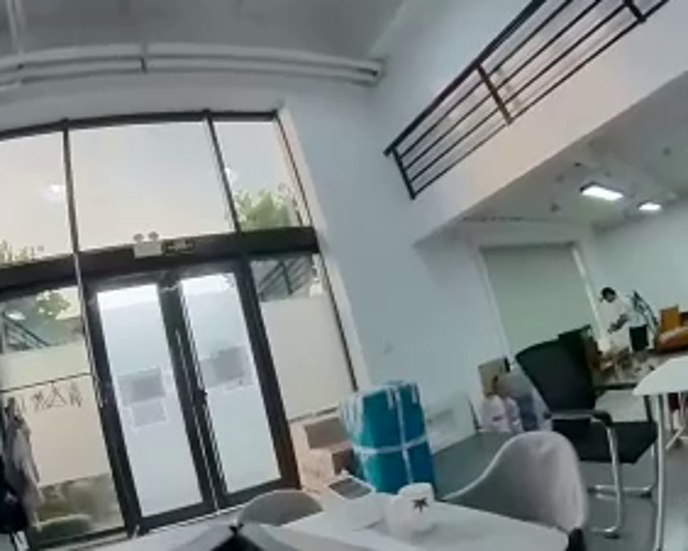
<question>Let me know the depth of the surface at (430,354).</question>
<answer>The z-distance from the camera to the surface at (430,354) is 3.98 metres.</answer>
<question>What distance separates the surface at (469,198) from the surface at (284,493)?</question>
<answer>From the surface at (469,198) to the surface at (284,493) it is 3.29 metres.</answer>
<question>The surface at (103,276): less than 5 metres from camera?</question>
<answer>yes</answer>
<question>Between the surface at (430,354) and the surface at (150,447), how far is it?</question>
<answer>Taking depth into account, the surface at (150,447) and the surface at (430,354) are 2.97 metres apart.</answer>
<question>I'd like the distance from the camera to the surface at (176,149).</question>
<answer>The distance from the camera to the surface at (176,149) is 3.72 metres.</answer>
